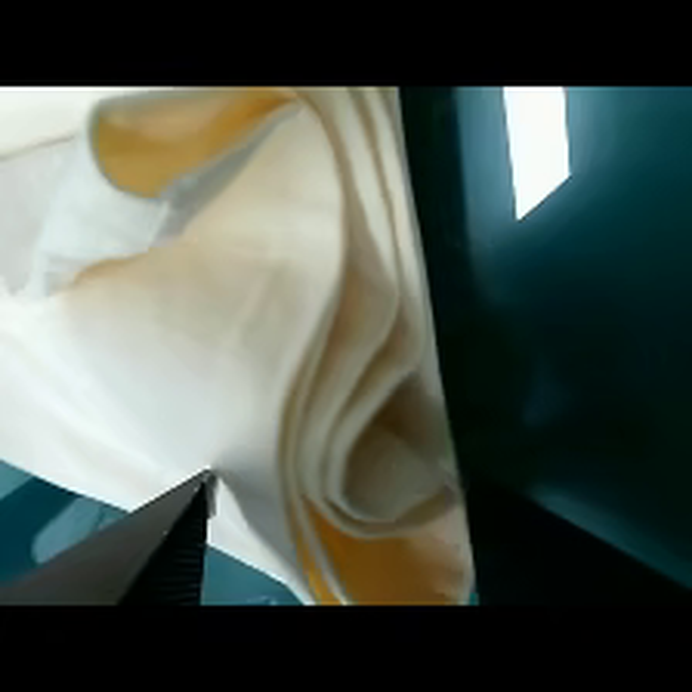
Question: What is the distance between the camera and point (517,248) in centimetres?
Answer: ~14 cm

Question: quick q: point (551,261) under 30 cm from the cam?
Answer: yep

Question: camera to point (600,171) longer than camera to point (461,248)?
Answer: nope

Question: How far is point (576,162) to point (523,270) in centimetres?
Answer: ~2 cm

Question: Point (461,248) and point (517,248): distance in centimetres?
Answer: ~1 cm

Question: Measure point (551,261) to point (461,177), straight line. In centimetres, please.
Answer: ~2 cm

